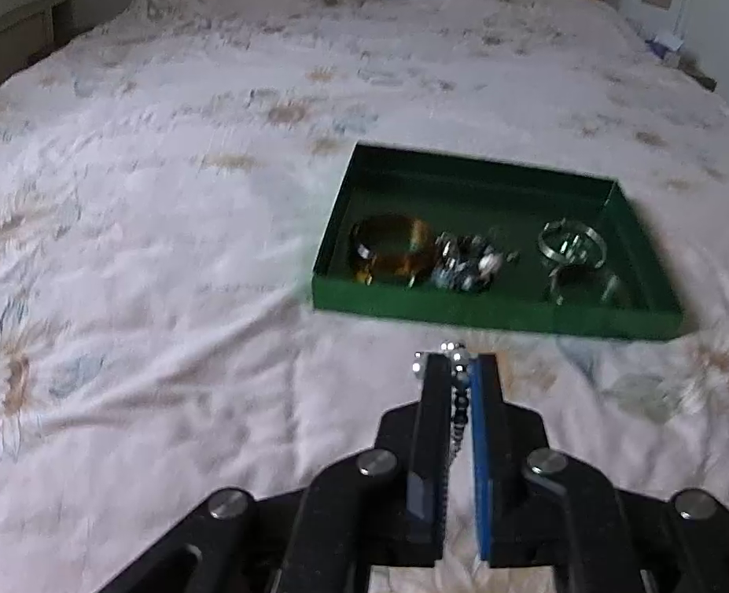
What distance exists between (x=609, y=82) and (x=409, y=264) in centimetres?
82.1

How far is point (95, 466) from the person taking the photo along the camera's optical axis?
0.860 feet

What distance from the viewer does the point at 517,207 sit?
485 millimetres

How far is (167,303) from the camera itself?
365 mm

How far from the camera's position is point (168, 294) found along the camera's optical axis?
372 millimetres

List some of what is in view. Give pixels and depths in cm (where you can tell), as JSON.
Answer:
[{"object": "amber bangle", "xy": [390, 244]}, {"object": "silver bead necklace", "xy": [461, 406]}, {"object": "green tray", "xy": [491, 314], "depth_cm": 34.7}]

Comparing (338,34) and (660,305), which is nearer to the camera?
(660,305)

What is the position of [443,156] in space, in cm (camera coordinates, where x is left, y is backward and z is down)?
(-8.3, -49.7, -14.9)

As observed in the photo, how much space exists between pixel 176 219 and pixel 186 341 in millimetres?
158

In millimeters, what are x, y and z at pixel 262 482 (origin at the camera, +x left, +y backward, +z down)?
(64, -268, 110)

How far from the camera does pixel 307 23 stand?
1.101 meters

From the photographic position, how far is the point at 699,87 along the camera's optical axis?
38.12 inches

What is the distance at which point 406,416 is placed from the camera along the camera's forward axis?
103 millimetres

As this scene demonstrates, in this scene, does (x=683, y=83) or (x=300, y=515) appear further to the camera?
(x=683, y=83)

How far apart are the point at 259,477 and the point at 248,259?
19.5 cm

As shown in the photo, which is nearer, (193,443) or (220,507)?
(220,507)

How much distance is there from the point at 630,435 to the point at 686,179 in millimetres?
461

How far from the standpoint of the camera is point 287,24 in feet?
3.583
